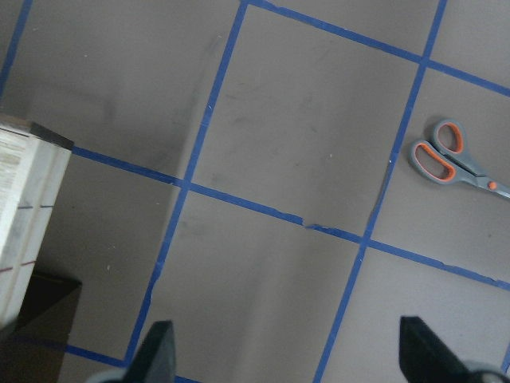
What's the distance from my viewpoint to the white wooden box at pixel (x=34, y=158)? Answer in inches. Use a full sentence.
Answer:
The distance from the camera to the white wooden box at pixel (x=34, y=158) is 11.2 inches.
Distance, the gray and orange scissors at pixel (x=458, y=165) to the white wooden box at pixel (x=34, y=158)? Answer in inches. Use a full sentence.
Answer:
Measured in 3D, the distance from the gray and orange scissors at pixel (x=458, y=165) to the white wooden box at pixel (x=34, y=158) is 18.1 inches.
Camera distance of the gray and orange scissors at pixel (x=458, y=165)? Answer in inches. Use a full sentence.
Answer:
The gray and orange scissors at pixel (x=458, y=165) is at a depth of 18.2 inches.
